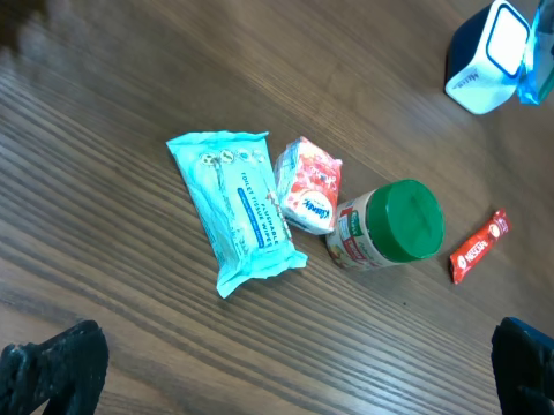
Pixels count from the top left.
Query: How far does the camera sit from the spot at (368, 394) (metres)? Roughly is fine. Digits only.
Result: 0.33
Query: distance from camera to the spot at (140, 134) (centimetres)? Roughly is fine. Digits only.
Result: 29
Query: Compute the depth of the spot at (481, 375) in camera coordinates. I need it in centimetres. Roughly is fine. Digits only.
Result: 40
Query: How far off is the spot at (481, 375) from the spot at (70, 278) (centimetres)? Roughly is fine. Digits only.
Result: 42
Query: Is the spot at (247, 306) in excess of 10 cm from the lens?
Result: yes
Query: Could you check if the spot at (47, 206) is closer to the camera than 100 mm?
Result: no
